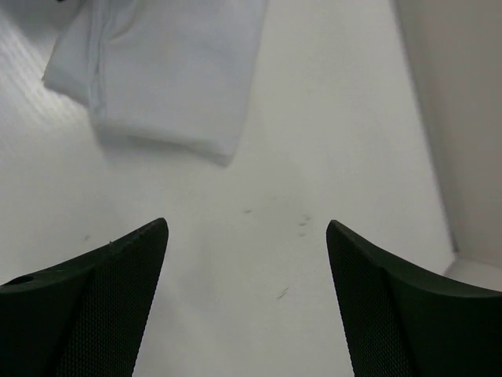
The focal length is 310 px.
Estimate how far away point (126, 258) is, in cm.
10.4
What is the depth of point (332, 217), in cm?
40.8
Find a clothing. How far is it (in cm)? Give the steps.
Position in the image: (169, 74)
Edge pixels: (53, 47), (251, 84)
Size in pixels = sqrt((251 - 53)^2 + (84 - 47)^2) = 201 px
True size ≈ 17.3 cm
Depth = focal length * true size / size in pixels = 310 * 17.3 / 201 = 26.7 cm
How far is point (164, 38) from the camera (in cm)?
27.4
